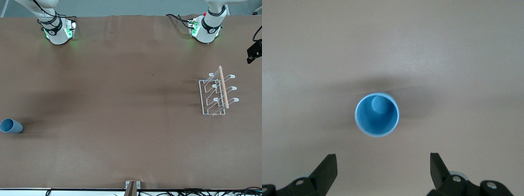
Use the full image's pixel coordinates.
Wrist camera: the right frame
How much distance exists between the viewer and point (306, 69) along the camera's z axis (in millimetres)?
379

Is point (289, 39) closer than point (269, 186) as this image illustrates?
No

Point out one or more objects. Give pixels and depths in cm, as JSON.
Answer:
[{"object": "cup", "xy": [377, 115], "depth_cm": 38.5}]

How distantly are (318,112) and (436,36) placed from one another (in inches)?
13.35

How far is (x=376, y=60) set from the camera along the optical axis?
374 millimetres

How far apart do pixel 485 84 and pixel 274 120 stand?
53.6cm

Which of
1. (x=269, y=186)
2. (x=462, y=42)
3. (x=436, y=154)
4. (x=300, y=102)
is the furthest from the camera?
(x=300, y=102)

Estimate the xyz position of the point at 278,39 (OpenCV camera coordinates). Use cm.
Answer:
(-27.1, -13.9, 36.8)

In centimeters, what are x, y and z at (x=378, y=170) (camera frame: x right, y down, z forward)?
(-4.2, 19.2, 41.9)

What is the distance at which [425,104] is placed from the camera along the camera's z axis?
39.0cm

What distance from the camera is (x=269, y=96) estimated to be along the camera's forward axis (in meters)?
0.391

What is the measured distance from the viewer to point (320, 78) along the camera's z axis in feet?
1.255

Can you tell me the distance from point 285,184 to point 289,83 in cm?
27.9

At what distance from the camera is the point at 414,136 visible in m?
0.403

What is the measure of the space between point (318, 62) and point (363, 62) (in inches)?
4.22

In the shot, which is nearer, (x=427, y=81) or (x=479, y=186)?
(x=479, y=186)

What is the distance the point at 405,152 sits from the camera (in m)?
0.410

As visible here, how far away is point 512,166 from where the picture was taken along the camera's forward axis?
41.4 cm
